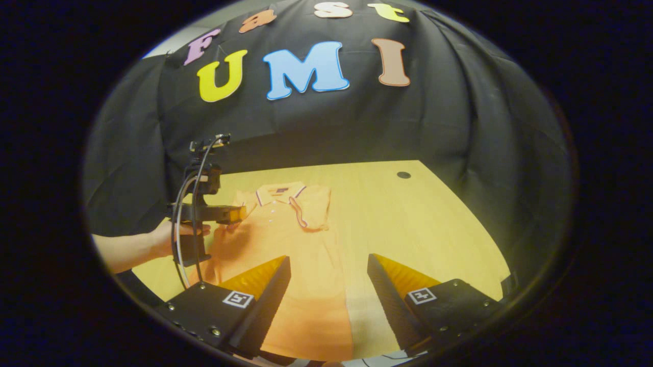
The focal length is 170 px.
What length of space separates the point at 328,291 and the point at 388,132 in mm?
653

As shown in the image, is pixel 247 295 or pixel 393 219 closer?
pixel 247 295

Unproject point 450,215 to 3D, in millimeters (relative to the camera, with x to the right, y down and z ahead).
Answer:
(336, 87, 343)

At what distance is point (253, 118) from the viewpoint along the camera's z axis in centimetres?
58.6

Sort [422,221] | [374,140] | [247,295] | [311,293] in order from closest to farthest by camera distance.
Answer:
[247,295] → [311,293] → [422,221] → [374,140]

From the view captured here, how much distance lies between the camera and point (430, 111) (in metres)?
0.52

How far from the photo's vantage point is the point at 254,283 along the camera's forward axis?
0.291 feet

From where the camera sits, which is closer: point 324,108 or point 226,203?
point 226,203

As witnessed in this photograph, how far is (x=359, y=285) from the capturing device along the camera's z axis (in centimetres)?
23.4

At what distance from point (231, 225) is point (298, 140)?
45.0 cm

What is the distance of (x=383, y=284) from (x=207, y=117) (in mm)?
913

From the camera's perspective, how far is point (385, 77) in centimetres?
47.1

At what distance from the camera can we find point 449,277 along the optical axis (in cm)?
20.0

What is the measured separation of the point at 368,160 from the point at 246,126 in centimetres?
56.2

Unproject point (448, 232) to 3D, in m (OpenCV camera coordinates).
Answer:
(0.294, 0.123, 0.299)

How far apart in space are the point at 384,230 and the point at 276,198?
0.33 m

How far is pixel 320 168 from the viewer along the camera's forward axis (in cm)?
66.7

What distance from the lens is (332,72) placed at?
0.48 metres

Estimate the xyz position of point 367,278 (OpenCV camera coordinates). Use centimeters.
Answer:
(7.3, 18.6, 24.7)

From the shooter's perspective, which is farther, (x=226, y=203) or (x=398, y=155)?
(x=398, y=155)

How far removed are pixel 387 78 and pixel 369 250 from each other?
0.67 metres

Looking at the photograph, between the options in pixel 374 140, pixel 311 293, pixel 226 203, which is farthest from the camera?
pixel 374 140

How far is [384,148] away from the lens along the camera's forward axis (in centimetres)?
64.8
